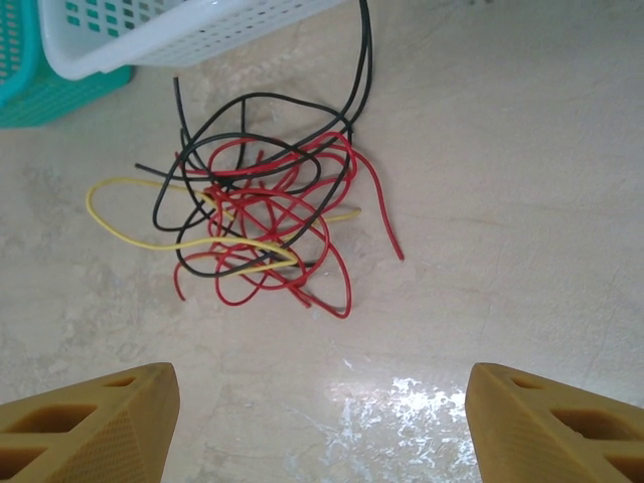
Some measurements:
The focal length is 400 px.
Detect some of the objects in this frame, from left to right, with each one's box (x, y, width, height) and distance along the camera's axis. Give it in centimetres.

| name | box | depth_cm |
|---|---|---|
| white plastic basket | [39, 0, 305, 79] | 29.8 |
| red wire | [173, 132, 232, 187] | 32.4 |

